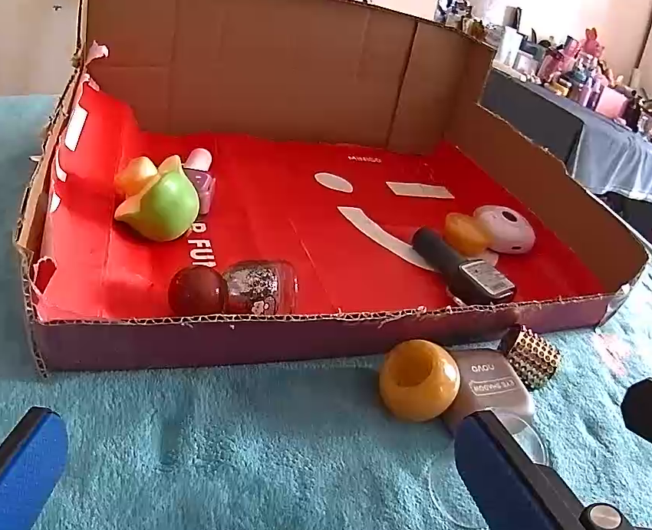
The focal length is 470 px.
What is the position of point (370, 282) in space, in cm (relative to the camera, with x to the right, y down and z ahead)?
(2.5, 1.0, 27.2)

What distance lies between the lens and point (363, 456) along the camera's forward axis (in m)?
0.179

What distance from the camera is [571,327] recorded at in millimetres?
291

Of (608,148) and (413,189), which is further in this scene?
(608,148)

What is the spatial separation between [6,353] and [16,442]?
112 mm

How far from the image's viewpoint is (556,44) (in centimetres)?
161.4

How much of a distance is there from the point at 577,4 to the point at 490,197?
1.924 metres

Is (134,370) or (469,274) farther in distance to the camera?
(469,274)

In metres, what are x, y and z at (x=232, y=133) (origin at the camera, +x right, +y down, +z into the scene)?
(-0.080, -0.115, 0.396)

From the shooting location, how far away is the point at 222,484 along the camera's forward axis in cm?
15.2

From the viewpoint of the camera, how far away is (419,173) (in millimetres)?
443

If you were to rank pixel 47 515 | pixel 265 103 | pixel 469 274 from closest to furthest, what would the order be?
pixel 47 515, pixel 469 274, pixel 265 103

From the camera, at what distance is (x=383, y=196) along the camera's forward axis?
1.249 ft

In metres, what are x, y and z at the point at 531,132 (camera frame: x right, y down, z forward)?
(0.611, -0.386, 1.264)

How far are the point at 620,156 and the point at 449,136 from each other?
1.122m

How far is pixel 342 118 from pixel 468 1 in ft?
4.783

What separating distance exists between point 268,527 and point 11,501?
96 millimetres

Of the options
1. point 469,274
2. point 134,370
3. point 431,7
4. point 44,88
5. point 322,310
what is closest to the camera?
point 134,370

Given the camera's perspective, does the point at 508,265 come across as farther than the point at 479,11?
No

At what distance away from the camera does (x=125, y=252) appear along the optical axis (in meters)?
0.221

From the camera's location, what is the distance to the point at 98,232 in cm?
21.6

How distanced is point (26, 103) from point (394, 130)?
373 mm

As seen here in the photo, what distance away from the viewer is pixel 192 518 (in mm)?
138
